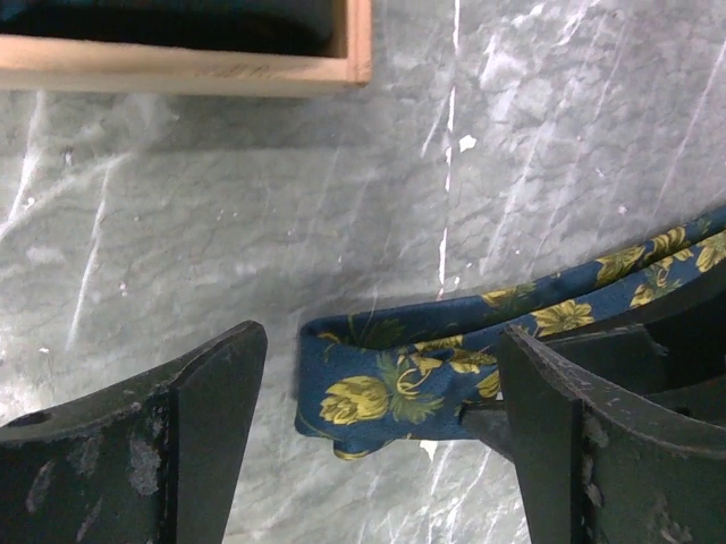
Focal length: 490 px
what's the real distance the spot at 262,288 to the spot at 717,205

28.9 cm.

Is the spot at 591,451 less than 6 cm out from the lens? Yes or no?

No.

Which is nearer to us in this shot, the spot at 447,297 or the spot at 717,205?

The spot at 447,297.

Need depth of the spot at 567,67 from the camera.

22.0 cm.

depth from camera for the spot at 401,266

20.8 cm.

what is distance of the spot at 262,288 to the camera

18.5 cm.

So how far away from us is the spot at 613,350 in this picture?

18.3 cm.

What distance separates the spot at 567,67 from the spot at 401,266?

12.2 cm.

